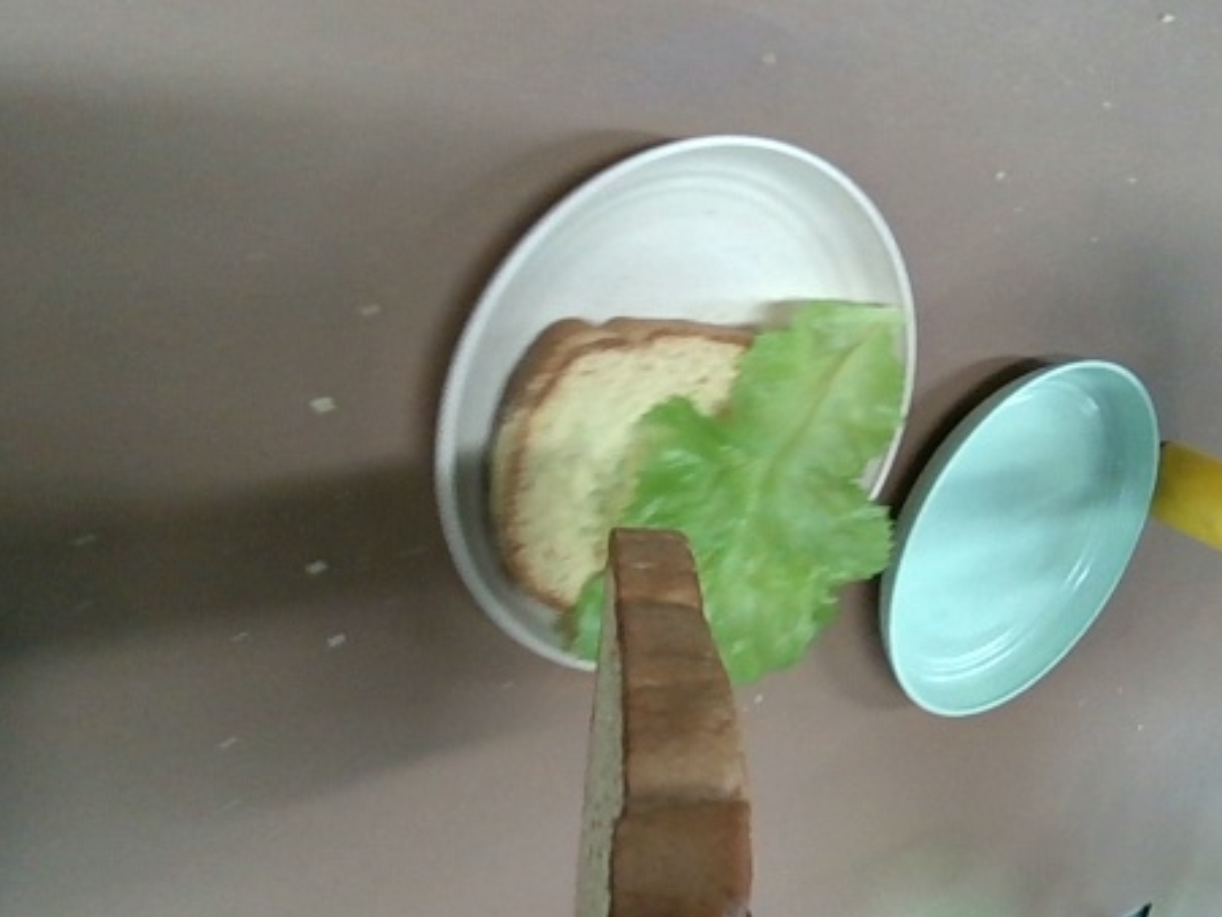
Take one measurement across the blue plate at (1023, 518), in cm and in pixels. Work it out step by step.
Real size ≈ 19.6 cm
Edge pixels: (919, 701), (1115, 365)
Apparent size = √((1115 − 919)² + (701 − 365)²) = 389 px
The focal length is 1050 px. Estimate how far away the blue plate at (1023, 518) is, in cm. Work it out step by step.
Depth = focal length × real size / apparent size = 1050 × 19.6 / 389 = 52.9 cm
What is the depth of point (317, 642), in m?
0.346
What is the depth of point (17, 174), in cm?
24.5
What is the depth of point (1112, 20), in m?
0.441
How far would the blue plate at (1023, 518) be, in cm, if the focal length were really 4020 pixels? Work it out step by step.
Depth = focal length × real size / apparent size = 4020 × 19.6 / 389 = 202.6 cm
